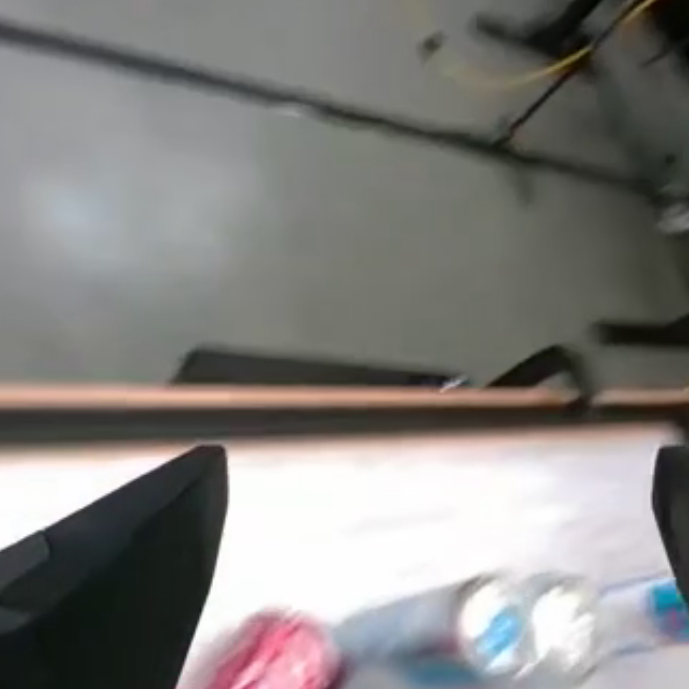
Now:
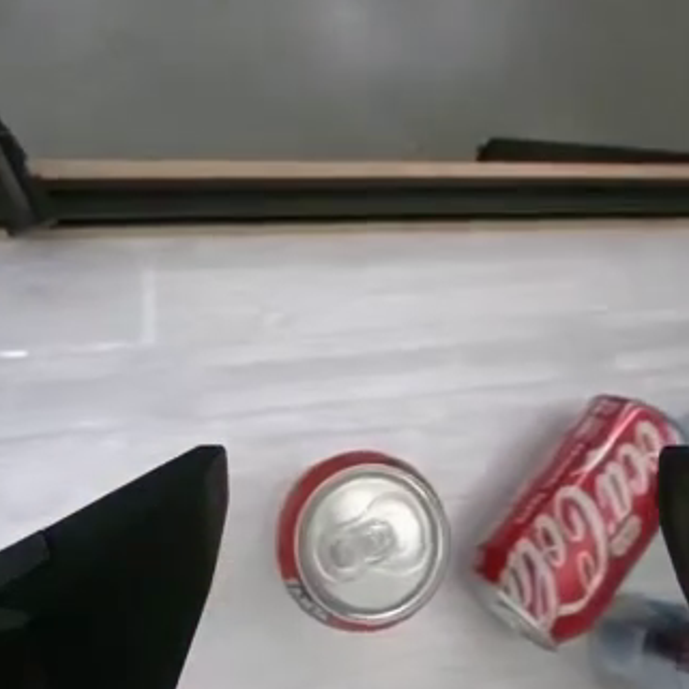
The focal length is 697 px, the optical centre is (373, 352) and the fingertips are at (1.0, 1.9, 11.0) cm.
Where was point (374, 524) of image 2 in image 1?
out of view
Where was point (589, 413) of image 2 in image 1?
[241, 635]
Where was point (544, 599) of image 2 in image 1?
out of view
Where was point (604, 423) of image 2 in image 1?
[253, 644]
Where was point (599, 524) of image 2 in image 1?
out of view
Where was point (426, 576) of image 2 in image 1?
out of view
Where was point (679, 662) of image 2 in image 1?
out of view
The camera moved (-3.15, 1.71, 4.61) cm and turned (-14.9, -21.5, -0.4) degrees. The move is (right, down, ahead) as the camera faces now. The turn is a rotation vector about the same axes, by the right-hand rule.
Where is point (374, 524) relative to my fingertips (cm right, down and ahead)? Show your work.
Match in image 1: out of view, so can't triangulate
Depth by eye: about 24.7 cm
Right of the camera = (x - centre x) * depth / focal length = (374 - 373) * 24.7 / 697 = 0.0 cm
Down from the camera = (y - centre y) * depth / focal length = (524 - 352) * 24.7 / 697 = 6.1 cm
Offset = (right, down, depth) - fingertips = (0.0, 6.1, 24.7) - (1.0, 1.9, 11.0) = (-1.0, 4.2, 13.7) cm
Is that point where the fingertips would close? no
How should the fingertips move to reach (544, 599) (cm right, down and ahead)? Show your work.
Match in image 1: out of view, so can't triangulate
Depth by eye: about 31.1 cm
Right of the camera = (x - centre x) * depth / focal length = (544 - 373) * 31.1 / 697 = 7.6 cm
Down from the camera = (y - centre y) * depth / focal length = (599 - 352) * 31.1 / 697 = 11.0 cm
Offset = (right, down, depth) - fingertips = (7.6, 11.0, 31.1) - (1.0, 1.9, 11.0) = (6.6, 9.1, 20.1) cm
Is that point where the fingertips would close? no
